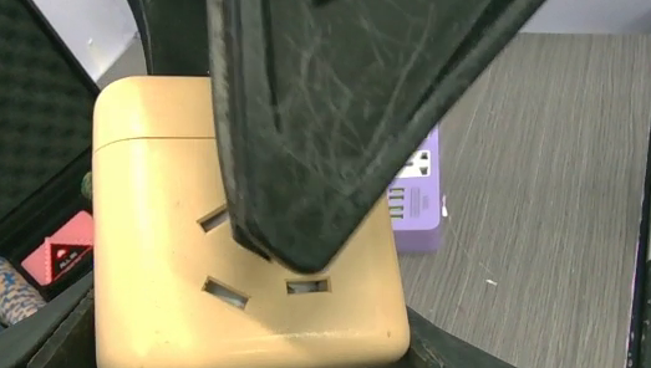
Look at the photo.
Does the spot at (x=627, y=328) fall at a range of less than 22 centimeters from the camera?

No.

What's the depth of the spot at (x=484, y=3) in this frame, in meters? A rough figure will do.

0.08 meters.

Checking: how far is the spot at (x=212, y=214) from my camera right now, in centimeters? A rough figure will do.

9 centimeters.

